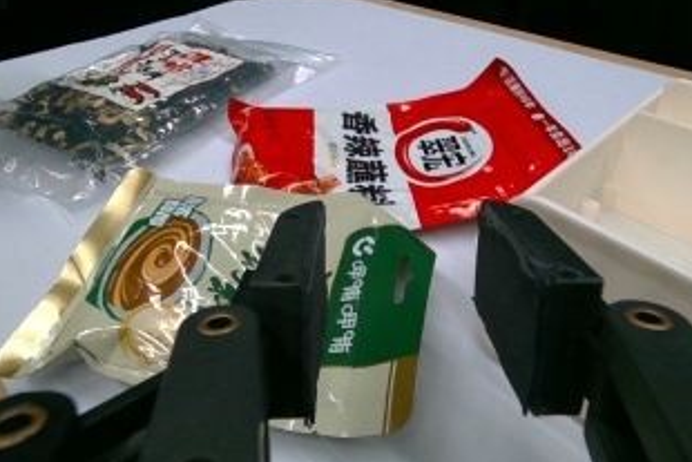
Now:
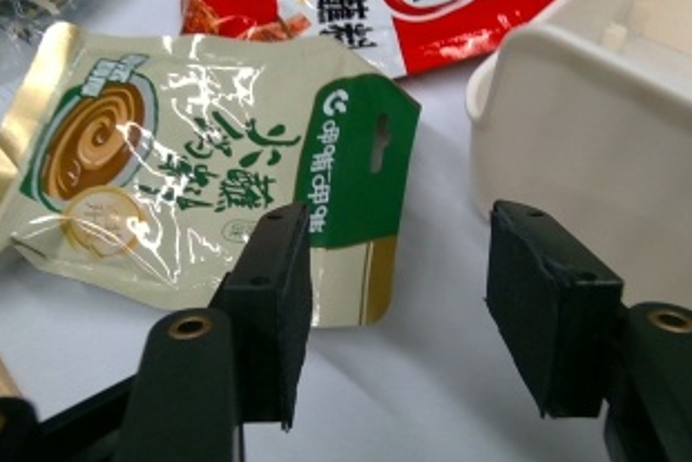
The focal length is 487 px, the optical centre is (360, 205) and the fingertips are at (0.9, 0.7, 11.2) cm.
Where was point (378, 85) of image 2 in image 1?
[400, 234]
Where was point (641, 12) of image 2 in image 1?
[610, 192]
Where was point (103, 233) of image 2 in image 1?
[153, 342]
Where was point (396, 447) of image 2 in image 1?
out of view
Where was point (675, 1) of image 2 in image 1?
[636, 185]
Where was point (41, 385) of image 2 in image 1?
out of view
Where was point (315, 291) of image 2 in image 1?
[341, 404]
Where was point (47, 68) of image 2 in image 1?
[121, 202]
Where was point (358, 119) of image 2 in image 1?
[383, 260]
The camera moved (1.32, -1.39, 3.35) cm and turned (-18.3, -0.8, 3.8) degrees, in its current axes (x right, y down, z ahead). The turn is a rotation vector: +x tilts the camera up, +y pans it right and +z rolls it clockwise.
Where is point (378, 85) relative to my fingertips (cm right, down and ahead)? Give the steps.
In image 1: (400, 234)
Lens distortion: small
Without the rotation = (400, 234) rotated by (18.3, 0.8, -3.8) degrees = (405, 72)
Shift in x = 405 − 378 = 27 px
Pixels from centre = 405 − 360 = 45 px
Depth = (focal length × move right − pixels from centre × move ahead) ÷ shift = (487 × 1.32 − 45 × 3.35) ÷ 27 = (642.84 − 150.75) ÷ 27 = 492.09 ÷ 27 = 18.2 cm
Right of the camera = (x − centre x) × depth ÷ focal length = (378 − 360) × 18.2 ÷ 487 = 0.7 cm
Down from the camera = (y − centre y) × depth ÷ focal length = (85 − 205) × 18.2 ÷ 487 = -4.5 cm
From the fingertips = (right, down, depth) − fingertips = (0.7, -4.5, 18.2) − (0.9, 0.7, 11.2) = (-0.2, -5.2, 7.0) cm
Would the fingertips close on that exact spot? no
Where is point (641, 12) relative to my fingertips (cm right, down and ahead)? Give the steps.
In image 1: (610, 192)
Lens distortion: small, but the shift is too small to rely on once the turn is undone
Depth by eye ≈ 21.8 cm
Right of the camera = (x − centre x) × depth ÷ focal length = (641 − 360) × 21.8 ÷ 487 = 12.6 cm
Down from the camera = (y − centre y) × depth ÷ focal length = (12 − 205) × 21.8 ÷ 487 = -8.6 cm
From the fingertips = (right, down, depth) − fingertips = (12.6, -8.6, 21.8) − (0.9, 0.7, 11.2) = (11.7, -9.3, 10.6) cm
Would the fingertips close on that exact spot? no
